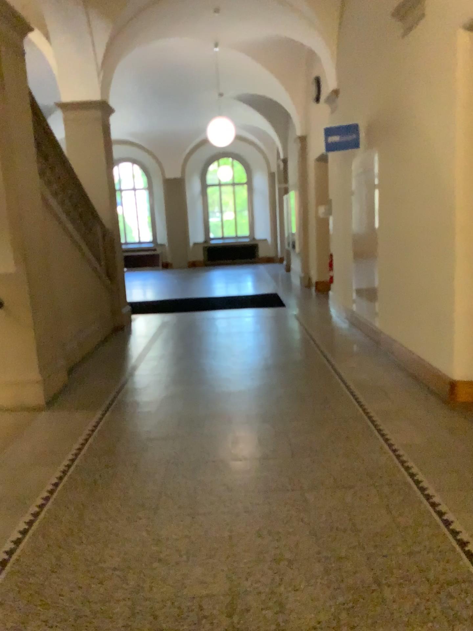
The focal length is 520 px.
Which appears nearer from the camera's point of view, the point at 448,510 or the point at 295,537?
the point at 295,537

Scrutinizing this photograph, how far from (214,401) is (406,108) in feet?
10.0

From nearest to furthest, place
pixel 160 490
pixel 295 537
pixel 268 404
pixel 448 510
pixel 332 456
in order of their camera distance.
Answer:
pixel 295 537 → pixel 448 510 → pixel 160 490 → pixel 332 456 → pixel 268 404

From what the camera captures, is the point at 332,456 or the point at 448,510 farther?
the point at 332,456

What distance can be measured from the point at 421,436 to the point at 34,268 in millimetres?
3374

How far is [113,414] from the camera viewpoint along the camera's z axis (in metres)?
4.19

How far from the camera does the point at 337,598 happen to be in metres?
2.03

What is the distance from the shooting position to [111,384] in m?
4.98

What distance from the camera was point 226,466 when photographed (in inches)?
125

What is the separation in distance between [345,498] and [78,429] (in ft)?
6.92

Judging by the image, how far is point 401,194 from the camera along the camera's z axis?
473 centimetres

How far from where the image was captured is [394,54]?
487 cm

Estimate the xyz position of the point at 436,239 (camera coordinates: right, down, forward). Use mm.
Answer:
(1551, -537, 3996)

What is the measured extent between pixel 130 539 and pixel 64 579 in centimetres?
35

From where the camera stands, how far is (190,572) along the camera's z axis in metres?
2.23

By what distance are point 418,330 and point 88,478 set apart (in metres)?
2.93

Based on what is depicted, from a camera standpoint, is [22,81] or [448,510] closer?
[448,510]

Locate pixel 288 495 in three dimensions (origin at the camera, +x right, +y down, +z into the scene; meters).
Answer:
(0.29, 1.01, 2.81)

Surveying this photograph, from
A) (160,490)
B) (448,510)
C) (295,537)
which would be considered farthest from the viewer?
(160,490)

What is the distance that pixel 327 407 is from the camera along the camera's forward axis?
4.05 metres

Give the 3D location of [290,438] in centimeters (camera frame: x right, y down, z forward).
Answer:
(38, 89, 352)

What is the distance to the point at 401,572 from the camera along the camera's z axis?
7.09 ft

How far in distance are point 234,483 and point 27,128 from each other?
337 centimetres
